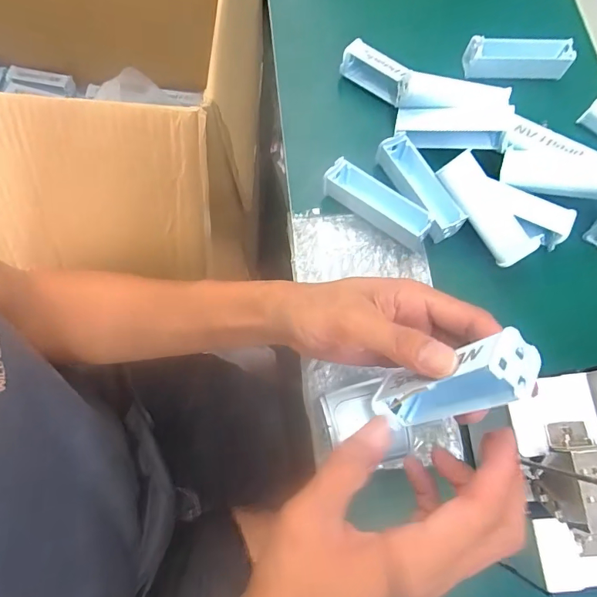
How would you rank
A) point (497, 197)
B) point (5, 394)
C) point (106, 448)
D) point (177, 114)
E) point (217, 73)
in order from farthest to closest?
point (217, 73) → point (497, 197) → point (106, 448) → point (177, 114) → point (5, 394)

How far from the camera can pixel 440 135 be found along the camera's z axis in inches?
15.79

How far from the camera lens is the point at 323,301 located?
27.6 cm

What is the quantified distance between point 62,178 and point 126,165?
5.8 cm

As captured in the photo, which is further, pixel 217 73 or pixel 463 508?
pixel 217 73

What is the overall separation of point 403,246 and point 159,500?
340 millimetres

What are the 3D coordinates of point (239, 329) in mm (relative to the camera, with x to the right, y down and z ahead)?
(-44, 23, 321)

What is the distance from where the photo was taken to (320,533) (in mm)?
204

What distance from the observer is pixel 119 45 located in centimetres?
71.3

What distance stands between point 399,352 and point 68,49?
78.4 cm

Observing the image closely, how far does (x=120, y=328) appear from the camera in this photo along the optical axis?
1.114ft

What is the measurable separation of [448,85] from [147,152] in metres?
0.270

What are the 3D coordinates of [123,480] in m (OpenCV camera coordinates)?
(-0.149, 0.155, 0.369)

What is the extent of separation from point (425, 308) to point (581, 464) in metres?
0.123

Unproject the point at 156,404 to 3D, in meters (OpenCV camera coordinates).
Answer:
(-0.172, 0.129, 0.526)

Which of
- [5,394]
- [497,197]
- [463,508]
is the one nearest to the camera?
[463,508]

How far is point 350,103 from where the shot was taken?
0.478 metres

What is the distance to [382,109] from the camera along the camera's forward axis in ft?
1.489

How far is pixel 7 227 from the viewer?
37.7 centimetres

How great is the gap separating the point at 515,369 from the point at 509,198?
0.759 ft

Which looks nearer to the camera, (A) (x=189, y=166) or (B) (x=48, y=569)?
(B) (x=48, y=569)

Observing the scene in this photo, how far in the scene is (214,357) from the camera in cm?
54.7

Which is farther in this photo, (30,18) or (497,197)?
(30,18)
